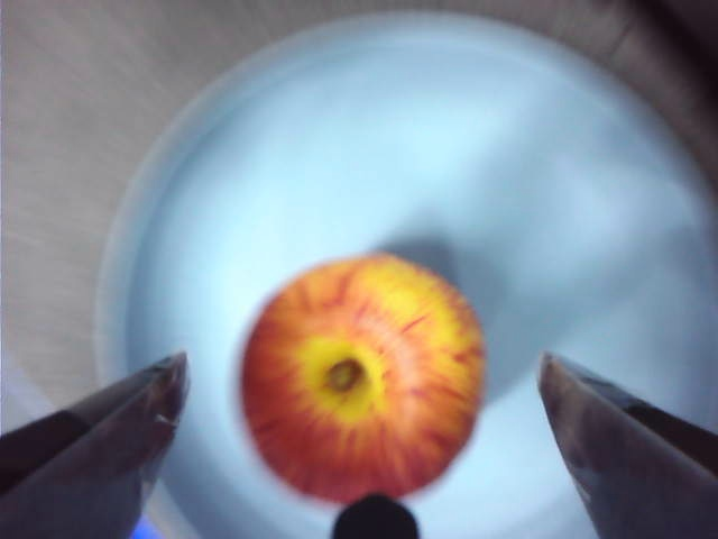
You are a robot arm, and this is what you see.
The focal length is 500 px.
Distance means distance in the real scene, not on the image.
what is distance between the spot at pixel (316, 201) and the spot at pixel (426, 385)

8.8cm.

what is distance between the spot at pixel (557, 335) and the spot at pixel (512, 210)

4.6cm.

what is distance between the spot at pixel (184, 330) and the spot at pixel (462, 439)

11.1cm.

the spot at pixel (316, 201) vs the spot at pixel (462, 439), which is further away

The spot at pixel (316, 201).

